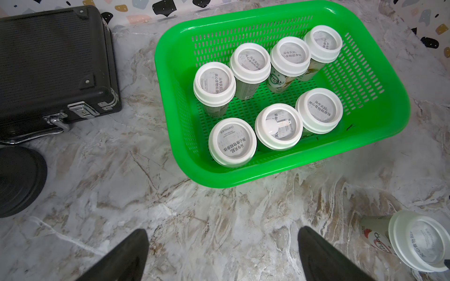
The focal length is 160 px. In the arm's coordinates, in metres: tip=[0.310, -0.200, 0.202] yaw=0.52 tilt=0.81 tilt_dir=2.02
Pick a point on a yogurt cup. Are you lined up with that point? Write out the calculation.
Yogurt cup: pixel (214, 82)
Going straight down, the gripper lands at: (214, 215)
Error right in the image ~ -0.004 m
Error up in the image ~ 0.188 m
Image right, in the arm's axes = (cos(yaw), sin(yaw)) = (cos(0.52), sin(0.52)) = (0.868, 0.497)
Image up, in the arm's axes = (-sin(yaw), cos(yaw)) = (-0.497, 0.868)
Move = error right * image right + error up * image up = -0.004 * (0.868, 0.497) + 0.188 * (-0.497, 0.868) = (-0.097, 0.161) m
Goal = tip + move = (0.310, -0.200) + (-0.097, 0.161) = (0.213, -0.039) m
Distance to move = sqrt((-0.097)**2 + 0.161**2) = 0.188 m
Lined up (within 0.02 m)? 0.188 >= 0.02, so no
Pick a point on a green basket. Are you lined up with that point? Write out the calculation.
Green basket: pixel (200, 41)
Going straight down, the gripper lands at: (214, 215)
Error right in the image ~ -0.031 m
Error up in the image ~ 0.275 m
Image right, in the arm's axes = (cos(yaw), sin(yaw)) = (cos(0.52), sin(0.52)) = (0.868, 0.497)
Image up, in the arm's axes = (-sin(yaw), cos(yaw)) = (-0.497, 0.868)
Move = error right * image right + error up * image up = -0.031 * (0.868, 0.497) + 0.275 * (-0.497, 0.868) = (-0.164, 0.223) m
Goal = tip + move = (0.310, -0.200) + (-0.164, 0.223) = (0.146, 0.023) m
Distance to move = sqrt((-0.164)**2 + 0.223**2) = 0.277 m
Lined up (within 0.02 m)? 0.277 >= 0.02, so no
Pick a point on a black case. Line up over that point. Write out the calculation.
Black case: pixel (60, 87)
Going straight down, the gripper lands at: (214, 215)
Error right in the image ~ -0.258 m
Error up in the image ~ 0.188 m
Image right, in the arm's axes = (cos(yaw), sin(yaw)) = (cos(0.52), sin(0.52)) = (0.868, 0.497)
Image up, in the arm's axes = (-sin(yaw), cos(yaw)) = (-0.497, 0.868)
Move = error right * image right + error up * image up = -0.258 * (0.868, 0.497) + 0.188 * (-0.497, 0.868) = (-0.317, 0.035) m
Goal = tip + move = (0.310, -0.200) + (-0.317, 0.035) = (-0.007, -0.165) m
Distance to move = sqrt((-0.317)**2 + 0.035**2) = 0.319 m
Lined up to begin with (within 0.02 m)? 0.319 >= 0.02, so no
